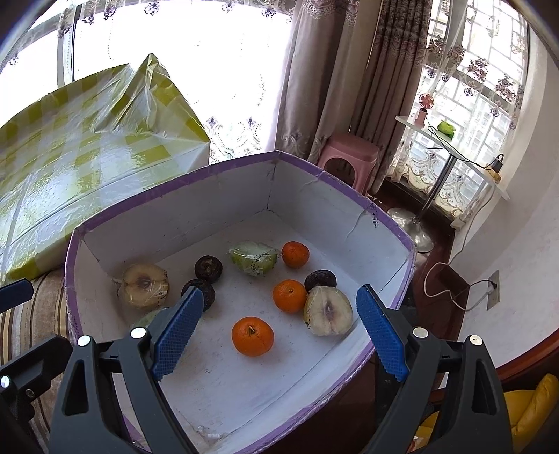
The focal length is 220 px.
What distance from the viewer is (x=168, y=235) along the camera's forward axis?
0.857 ft

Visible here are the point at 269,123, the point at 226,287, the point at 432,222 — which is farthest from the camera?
the point at 432,222

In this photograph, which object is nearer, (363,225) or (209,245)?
(363,225)

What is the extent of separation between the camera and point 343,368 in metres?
0.13

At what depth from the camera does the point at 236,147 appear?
1.10m

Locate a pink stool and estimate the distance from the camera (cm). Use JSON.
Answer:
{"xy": [349, 153], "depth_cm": 101.6}

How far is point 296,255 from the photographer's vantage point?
11.21 inches

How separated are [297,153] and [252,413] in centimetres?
113.8

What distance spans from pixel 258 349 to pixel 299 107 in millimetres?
1011

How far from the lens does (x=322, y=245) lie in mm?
330

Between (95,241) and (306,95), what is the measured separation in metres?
0.99

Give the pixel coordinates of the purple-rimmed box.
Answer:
(70,265)

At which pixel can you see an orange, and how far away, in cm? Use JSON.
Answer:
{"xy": [253, 336], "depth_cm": 19.6}

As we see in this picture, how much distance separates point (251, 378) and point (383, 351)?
0.18 meters

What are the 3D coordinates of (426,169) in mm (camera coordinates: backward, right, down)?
(-1359, 1141, -490)

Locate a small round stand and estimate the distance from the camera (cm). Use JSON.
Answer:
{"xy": [450, 146], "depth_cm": 70.7}

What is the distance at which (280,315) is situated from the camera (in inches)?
9.95

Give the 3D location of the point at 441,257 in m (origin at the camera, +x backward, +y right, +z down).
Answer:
(-1.198, 1.125, 0.180)

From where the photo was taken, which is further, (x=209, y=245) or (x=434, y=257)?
(x=434, y=257)

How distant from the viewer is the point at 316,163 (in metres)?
1.16

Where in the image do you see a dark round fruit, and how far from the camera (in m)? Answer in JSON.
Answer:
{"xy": [320, 279], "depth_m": 0.265}

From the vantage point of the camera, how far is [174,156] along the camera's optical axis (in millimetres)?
267
